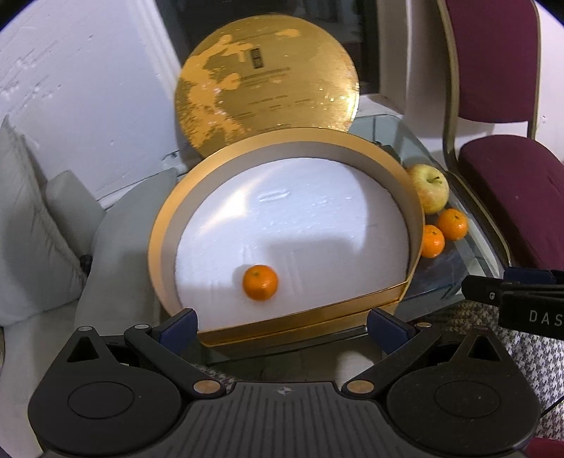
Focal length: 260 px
closer one (the point at column 387, row 264, the point at column 143, row 358) - The point at column 143, row 358
the point at column 276, row 179 distance from lens - 42.4 centimetres
the point at column 71, row 282 depth - 41.9 centimetres
deeper object, the point at column 248, row 237 vs the point at column 258, row 121 - The point at column 258, row 121
lens-to-point at column 192, row 41 distance - 41.9 centimetres
the point at column 192, row 41 ↔ the point at column 276, row 179 distance - 39.4 centimetres
Euclidean the point at column 387, row 264–the point at column 71, row 282 - 60.3 centimetres
